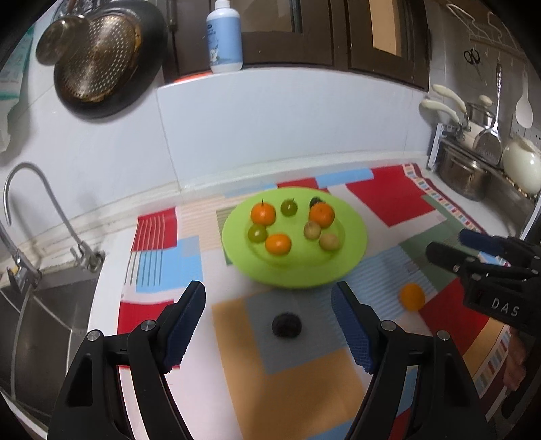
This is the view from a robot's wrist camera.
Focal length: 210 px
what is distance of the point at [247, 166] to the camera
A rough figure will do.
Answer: Estimated at 39 cm.
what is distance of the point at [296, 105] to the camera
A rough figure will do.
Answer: Estimated at 33 cm.
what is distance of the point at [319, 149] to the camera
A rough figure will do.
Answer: Estimated at 41 cm.
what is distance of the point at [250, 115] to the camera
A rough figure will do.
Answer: Estimated at 33 cm.
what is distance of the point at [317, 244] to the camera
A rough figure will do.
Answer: Estimated at 29 cm.
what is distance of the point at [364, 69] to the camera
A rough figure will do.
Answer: Estimated at 35 cm.
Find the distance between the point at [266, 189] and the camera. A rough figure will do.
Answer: I'd estimate 40 cm.
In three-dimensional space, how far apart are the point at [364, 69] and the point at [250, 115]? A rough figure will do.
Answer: It comes to 33 cm.
